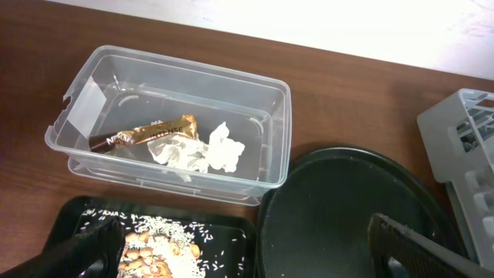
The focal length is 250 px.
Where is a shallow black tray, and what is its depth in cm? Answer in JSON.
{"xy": [228, 228], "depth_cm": 39.4}
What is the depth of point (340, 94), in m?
0.57
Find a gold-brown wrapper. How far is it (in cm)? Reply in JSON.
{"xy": [182, 127], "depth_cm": 40.5}
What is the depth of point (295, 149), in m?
0.48
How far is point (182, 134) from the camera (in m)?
0.41
